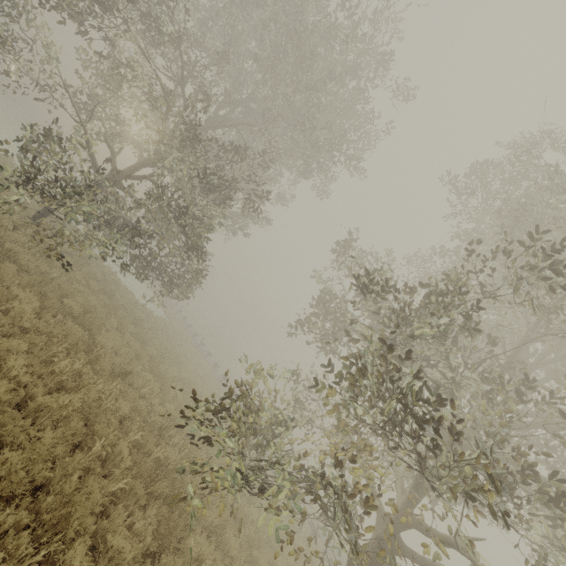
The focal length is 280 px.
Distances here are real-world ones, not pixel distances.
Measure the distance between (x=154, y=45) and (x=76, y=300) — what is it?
10.9m

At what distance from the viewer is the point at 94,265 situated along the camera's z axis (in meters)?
15.8

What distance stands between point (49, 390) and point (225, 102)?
12879 millimetres

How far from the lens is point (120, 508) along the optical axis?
5.17m

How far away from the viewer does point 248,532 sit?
8.66 metres

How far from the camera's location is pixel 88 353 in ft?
26.7

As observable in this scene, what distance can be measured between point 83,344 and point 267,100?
1232 centimetres

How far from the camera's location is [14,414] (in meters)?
4.77

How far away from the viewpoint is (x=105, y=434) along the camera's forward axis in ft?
19.3

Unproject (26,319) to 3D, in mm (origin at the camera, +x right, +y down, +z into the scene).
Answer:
(-5628, 804, 6199)

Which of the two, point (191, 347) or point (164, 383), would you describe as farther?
point (191, 347)

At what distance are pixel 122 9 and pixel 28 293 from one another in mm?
8614

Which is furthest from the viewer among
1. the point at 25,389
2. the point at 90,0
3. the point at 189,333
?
the point at 189,333

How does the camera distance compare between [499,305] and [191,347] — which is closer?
[499,305]

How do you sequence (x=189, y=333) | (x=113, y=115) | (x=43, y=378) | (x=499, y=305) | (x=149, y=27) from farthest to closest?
1. (x=189, y=333)
2. (x=113, y=115)
3. (x=499, y=305)
4. (x=149, y=27)
5. (x=43, y=378)

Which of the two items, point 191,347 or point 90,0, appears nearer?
point 90,0

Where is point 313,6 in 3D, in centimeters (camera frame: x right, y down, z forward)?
(127, -1149, 1177)

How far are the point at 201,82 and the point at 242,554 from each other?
17.7 metres

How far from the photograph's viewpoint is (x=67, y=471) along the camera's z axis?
15.6ft

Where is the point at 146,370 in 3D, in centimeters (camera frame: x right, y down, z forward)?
(-567, 361, 1173)

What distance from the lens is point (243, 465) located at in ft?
16.1

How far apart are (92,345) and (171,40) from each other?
1148cm
